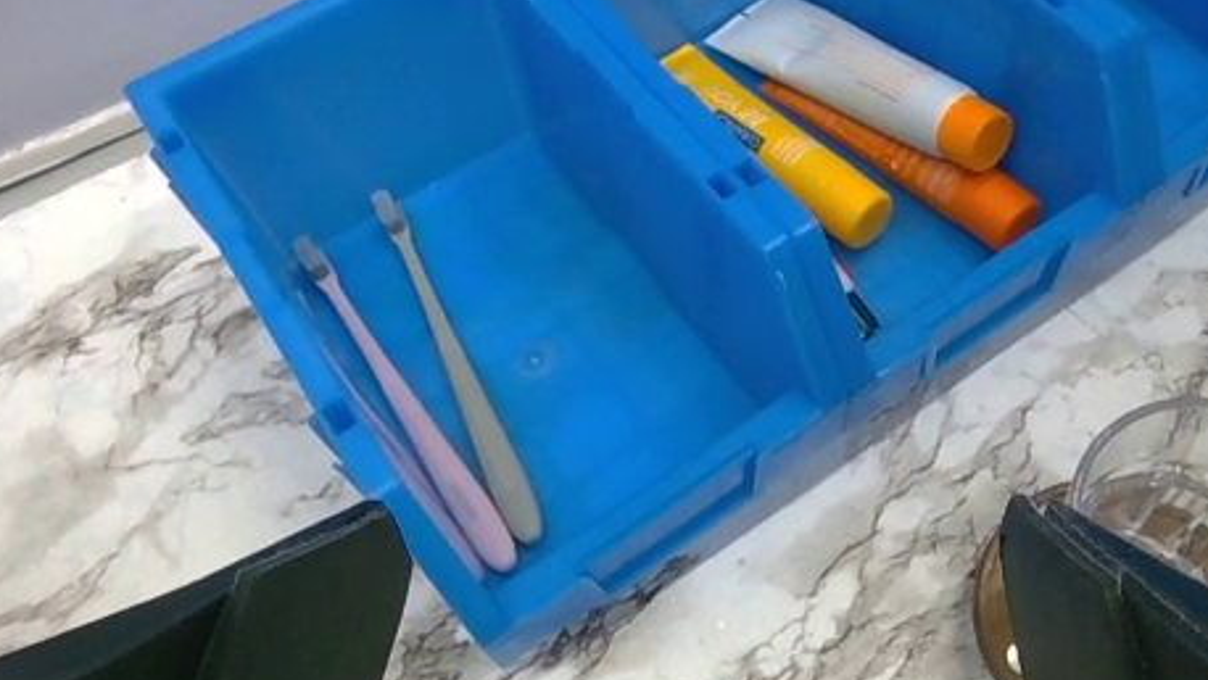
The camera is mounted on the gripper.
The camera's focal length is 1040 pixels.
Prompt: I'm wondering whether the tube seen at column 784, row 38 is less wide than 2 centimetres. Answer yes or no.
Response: no

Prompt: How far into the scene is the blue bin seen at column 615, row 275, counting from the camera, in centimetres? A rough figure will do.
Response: 46 centimetres

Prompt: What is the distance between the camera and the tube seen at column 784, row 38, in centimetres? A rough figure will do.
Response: 49 centimetres

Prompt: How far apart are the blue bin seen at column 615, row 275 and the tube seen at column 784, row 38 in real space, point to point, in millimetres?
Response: 146 millimetres

